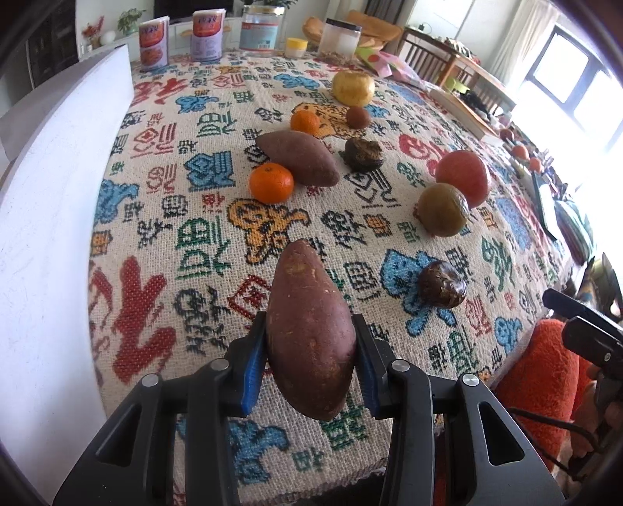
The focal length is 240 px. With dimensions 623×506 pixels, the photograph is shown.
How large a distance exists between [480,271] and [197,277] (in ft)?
0.846

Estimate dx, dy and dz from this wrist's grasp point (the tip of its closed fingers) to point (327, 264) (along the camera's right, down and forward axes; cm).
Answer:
(1.4, -3.0, 3.7)

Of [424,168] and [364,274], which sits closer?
[364,274]

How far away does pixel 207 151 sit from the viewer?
0.200 meters

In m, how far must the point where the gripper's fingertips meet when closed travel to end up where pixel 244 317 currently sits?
0.039

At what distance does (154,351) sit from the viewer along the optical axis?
0.380 feet

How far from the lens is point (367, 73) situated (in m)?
0.430

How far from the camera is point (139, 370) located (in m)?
0.107

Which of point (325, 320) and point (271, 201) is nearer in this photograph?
point (325, 320)

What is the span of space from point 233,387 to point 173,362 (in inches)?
2.95

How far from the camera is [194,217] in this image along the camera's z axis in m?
0.164

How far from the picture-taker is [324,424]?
11.8cm

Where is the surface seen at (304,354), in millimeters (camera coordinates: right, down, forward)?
(-2, 37, 87)

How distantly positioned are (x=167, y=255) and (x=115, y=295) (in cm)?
4.9

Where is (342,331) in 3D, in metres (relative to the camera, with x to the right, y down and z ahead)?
(0.014, 0.031, 0.095)

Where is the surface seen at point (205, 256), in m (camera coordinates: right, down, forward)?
(-0.069, -0.001, 0.152)

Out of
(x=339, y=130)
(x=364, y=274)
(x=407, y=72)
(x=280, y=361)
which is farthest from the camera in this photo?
(x=407, y=72)

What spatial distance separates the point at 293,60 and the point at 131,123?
365 mm

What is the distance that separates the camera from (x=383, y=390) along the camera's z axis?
69 mm

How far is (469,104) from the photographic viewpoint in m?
0.647

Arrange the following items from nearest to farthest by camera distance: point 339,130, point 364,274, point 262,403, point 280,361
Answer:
point 280,361 < point 262,403 < point 364,274 < point 339,130

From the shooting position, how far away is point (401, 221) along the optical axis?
206mm

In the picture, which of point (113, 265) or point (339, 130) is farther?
point (339, 130)

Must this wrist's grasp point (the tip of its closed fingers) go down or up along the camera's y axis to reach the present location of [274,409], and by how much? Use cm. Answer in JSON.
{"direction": "down", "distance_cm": 5.2}

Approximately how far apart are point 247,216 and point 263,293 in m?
0.061

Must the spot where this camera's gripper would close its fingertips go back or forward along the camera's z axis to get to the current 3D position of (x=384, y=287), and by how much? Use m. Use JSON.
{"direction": "forward", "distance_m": 0.038}

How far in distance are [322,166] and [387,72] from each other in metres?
0.468
